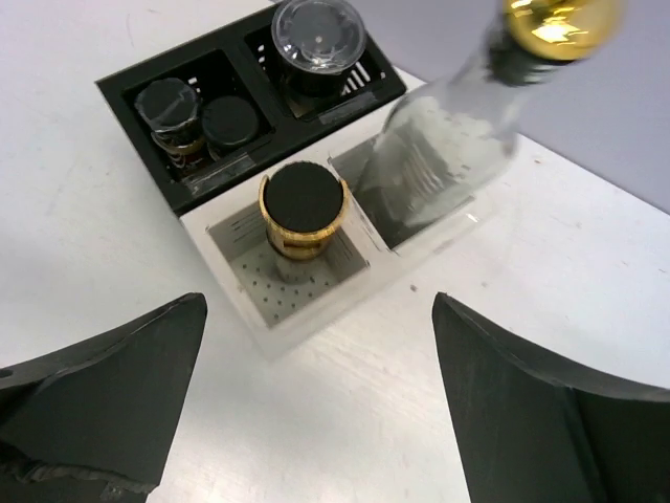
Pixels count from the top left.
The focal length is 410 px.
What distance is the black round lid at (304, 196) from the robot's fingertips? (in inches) ~2.7 inches.
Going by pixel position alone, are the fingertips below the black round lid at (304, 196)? Yes.
